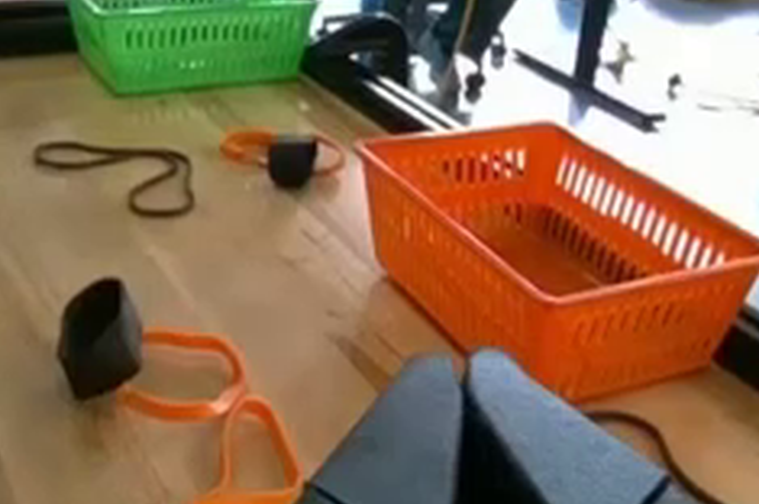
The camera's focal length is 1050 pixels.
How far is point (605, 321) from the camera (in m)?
0.369
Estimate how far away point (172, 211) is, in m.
0.518
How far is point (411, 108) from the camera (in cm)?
65.6
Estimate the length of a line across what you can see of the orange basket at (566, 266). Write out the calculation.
Real span ≈ 16.4 cm
Edges: (361, 151), (712, 351)
Apparent span = √((712 - 361)² + (351 - 151)²) = 404 px
